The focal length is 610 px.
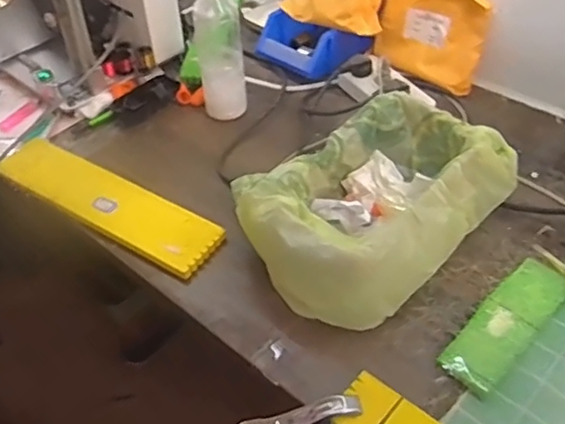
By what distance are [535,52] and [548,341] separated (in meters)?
0.432

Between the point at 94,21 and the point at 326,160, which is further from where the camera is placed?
the point at 94,21

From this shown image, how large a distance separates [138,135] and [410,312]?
1.576 feet

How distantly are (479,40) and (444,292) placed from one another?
0.396 m

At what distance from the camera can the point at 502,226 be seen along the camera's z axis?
2.410ft

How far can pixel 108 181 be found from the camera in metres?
0.788

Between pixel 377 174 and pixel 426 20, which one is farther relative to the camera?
pixel 426 20

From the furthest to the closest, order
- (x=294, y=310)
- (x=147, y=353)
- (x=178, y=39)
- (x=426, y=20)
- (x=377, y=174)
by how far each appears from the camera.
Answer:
1. (x=147, y=353)
2. (x=178, y=39)
3. (x=426, y=20)
4. (x=377, y=174)
5. (x=294, y=310)

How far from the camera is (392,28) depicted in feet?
3.086

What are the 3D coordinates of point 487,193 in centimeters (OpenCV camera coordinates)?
(23.5, -2.1, 70.5)

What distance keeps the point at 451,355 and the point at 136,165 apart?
0.525m

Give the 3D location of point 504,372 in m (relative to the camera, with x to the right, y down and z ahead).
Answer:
(0.210, 0.153, 0.585)

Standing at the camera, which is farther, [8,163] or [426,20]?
[426,20]

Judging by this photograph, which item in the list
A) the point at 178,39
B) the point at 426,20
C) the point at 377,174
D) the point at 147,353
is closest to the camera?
the point at 377,174

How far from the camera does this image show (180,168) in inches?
34.39

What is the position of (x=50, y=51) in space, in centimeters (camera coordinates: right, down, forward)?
(-40.0, -27.7, 102.6)

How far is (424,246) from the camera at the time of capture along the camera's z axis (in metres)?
0.627

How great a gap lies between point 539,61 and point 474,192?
0.927ft

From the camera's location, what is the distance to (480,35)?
855 mm

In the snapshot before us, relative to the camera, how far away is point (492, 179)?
2.311 ft

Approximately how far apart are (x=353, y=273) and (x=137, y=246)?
0.270 metres

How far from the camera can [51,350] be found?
1.255 m

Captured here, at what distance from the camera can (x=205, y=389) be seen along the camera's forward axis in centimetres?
129.1
